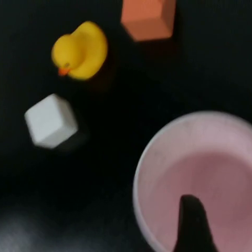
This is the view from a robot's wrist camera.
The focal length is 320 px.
Question: Depth estimate for the spot at <203, 231>, please.
Answer: approx. 89 mm

Question: Next, the distance between the spot at <54, 94> and the spot at <6, 184>.
Answer: approx. 113 mm

Question: I want to know how far the spot at <43, 86> is from the spot at <203, 231>.
Answer: approx. 320 mm

Question: how far between the spot at <60, 142> and the spot at <144, 36>
Answer: approx. 143 mm

Question: From where this photo was taken, how far away is the spot at <6, 184>?
Answer: approx. 349 mm

Question: Depth to the spot at <144, 36>, please.
Answer: approx. 332 mm

Question: Check whether the distance from the camera to the spot at <54, 94> is below 220 mm.
Answer: no

